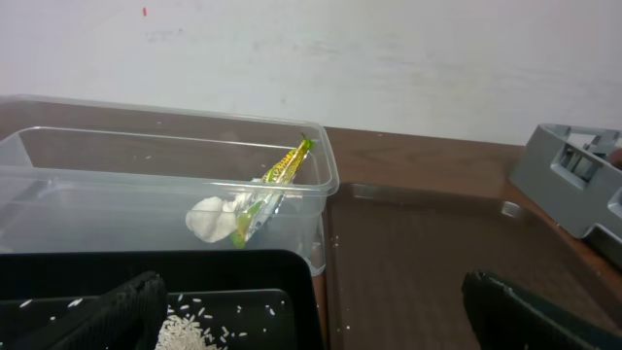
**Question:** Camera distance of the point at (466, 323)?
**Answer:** 28.1 centimeters from the camera.

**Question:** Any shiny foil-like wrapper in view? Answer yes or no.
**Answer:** Yes.

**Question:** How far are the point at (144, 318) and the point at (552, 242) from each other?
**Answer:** roughly 47.3 centimeters

